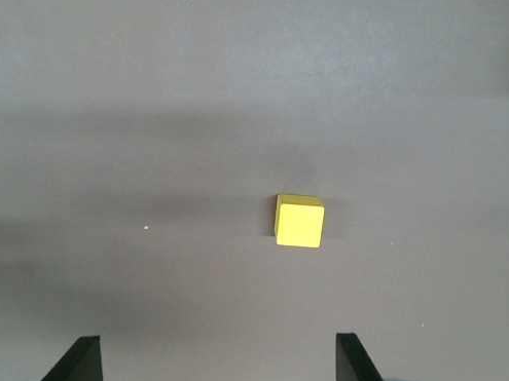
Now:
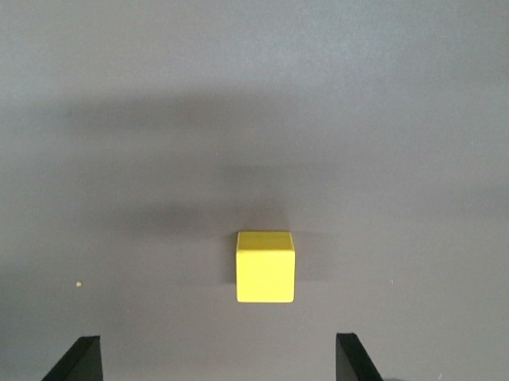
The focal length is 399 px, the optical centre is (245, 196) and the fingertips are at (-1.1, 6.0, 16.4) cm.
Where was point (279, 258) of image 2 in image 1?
[311, 212]
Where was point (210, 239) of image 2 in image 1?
[253, 198]
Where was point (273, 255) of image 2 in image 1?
[307, 209]
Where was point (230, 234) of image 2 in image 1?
[271, 196]
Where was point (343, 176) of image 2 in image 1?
[362, 157]
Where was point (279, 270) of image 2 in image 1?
[310, 221]
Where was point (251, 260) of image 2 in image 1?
[290, 211]
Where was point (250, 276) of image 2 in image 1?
[287, 225]
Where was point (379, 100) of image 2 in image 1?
[394, 102]
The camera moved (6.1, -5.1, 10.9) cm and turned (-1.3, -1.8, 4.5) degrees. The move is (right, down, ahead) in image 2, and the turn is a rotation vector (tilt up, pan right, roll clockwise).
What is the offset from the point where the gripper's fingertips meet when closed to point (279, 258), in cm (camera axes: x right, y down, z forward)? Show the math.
Match in image 1: (311, 212)
Lens distortion: small
Corrected for the turn = (311, 212) rotated by (1.3, 1.8, -4.5) degrees = (325, 197)
Shift in y = 197 - 258 = -61 px
Pixels from centre = 197 - 196 = 1 px
Depth = (focal length * move down - pixels from centre * move ahead) / shift = (399 * (-5.1) - 1 * 10.9) / (-61) = (-2034.9 - 10.9) / (-61) = -2045.8 / (-61) = 33.5 cm
Right of the camera = (x - centre x) * depth / focal length = (279 - 245) * 33.5 / 399 = 2.9 cm
Down from the camera = (y - centre y) * depth / focal length = (258 - 196) * 33.5 / 399 = 5.2 cm
From the fingertips = (right, down, depth) - fingertips = (2.9, 5.2, 33.5) - (-1.1, 6.0, 16.4) = (4.0, -0.8, 17.1) cm
If I closed now, would that point be between the fingertips? no
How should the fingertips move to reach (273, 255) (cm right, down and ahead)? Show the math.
Match in image 1: (307, 209)
Lens distortion: small
Corrected for the turn = (307, 209) rotated by (1.3, 1.8, -4.5) degrees = (320, 195)
Shift in y = 195 - 255 = -60 px
Pixels from centre = 195 - 196 = -1 px
Depth = (focal length * move down - pixels from centre * move ahead) / shift = (399 * (-5.1) - (-1) * 10.9) / (-60) = (-2034.9 - (-10.9)) / (-60) = -2024 / (-60) = 33.7 cm
Right of the camera = (x - centre x) * depth / focal length = (273 - 245) * 33.7 / 399 = 2.4 cm
Down from the camera = (y - centre y) * depth / focal length = (255 - 196) * 33.7 / 399 = 5.0 cm
From the fingertips = (right, down, depth) - fingertips = (2.4, 5.0, 33.7) - (-1.1, 6.0, 16.4) = (3.5, -1.0, 17.3) cm
If I closed now, would that point be between the fingertips? no
